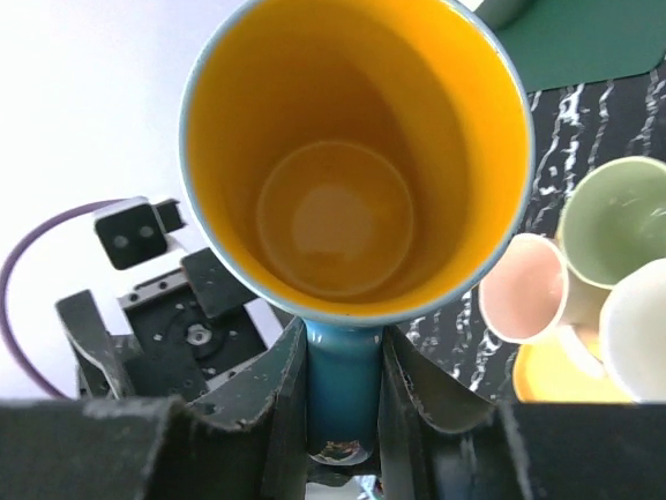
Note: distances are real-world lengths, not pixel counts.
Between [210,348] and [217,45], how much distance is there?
0.239 meters

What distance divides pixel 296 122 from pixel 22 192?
689 millimetres

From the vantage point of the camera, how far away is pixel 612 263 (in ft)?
1.066

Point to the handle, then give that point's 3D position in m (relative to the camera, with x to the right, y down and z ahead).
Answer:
[343, 382], at (0.003, 0.036, 0.120)

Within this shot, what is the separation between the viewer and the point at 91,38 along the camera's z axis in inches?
26.09

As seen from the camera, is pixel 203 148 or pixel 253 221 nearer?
pixel 203 148

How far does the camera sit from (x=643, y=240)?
34.6 cm

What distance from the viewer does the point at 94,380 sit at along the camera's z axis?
0.267 meters

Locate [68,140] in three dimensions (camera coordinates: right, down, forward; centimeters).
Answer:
(-38.6, -16.0, 67.6)

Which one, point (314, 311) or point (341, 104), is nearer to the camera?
point (314, 311)

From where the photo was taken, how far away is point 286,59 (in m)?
0.118

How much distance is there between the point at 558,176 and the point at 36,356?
792mm

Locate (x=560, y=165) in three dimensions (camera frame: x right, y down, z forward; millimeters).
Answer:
(229, -85, 447)

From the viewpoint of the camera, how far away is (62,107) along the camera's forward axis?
26.21 inches

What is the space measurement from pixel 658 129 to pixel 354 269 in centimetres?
35.7

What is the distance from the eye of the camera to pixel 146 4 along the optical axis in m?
0.678

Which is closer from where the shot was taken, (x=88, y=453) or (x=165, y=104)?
(x=88, y=453)

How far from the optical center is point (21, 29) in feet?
2.080
